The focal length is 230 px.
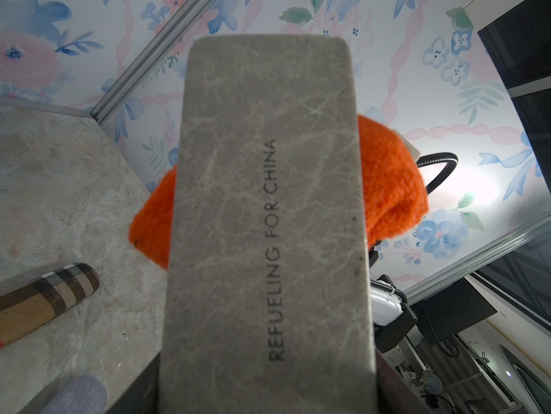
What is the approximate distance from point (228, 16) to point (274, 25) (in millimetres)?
134

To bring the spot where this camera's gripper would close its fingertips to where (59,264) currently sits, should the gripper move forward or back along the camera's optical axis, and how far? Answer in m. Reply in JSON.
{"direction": "forward", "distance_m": 0.300}

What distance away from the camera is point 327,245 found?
0.239ft

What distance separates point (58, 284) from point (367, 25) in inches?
33.51

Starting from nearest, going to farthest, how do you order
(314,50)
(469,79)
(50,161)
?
(314,50) < (50,161) < (469,79)

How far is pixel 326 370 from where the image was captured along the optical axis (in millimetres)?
66

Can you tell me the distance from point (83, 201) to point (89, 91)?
1.138ft

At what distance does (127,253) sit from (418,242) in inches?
31.61

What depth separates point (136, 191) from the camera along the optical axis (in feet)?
2.200

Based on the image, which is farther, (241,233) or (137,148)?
(137,148)

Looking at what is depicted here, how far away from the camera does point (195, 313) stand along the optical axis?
68mm

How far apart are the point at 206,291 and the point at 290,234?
30 mm

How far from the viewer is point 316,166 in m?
0.079

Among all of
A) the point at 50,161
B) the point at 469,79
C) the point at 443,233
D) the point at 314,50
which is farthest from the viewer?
the point at 443,233

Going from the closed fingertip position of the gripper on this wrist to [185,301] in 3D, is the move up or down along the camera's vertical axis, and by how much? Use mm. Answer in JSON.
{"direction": "up", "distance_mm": 25}

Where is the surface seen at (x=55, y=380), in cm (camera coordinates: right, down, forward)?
(-30.7, 22.5, 30.9)

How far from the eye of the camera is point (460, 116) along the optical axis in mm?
637

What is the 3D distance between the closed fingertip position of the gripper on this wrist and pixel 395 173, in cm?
8.7

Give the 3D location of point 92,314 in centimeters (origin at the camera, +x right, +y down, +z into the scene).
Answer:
(-32.2, 17.7, 39.5)

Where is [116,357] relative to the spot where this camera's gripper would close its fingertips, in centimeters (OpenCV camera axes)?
(-27.3, 19.3, 29.5)

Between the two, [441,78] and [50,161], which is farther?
[441,78]

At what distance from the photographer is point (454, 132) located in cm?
64.7

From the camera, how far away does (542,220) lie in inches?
26.68

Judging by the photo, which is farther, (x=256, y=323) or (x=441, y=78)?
(x=441, y=78)

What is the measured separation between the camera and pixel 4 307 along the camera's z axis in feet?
0.929

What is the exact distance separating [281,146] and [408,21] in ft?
2.505

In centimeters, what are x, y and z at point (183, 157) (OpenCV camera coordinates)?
(-3.3, -1.6, 8.1)
